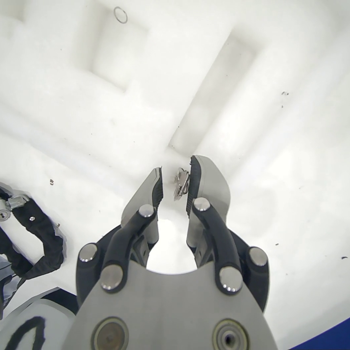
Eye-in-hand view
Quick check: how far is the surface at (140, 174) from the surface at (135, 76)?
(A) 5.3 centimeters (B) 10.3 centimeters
B
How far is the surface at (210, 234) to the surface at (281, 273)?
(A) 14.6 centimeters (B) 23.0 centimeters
B
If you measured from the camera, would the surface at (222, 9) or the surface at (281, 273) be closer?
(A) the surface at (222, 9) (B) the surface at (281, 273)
A
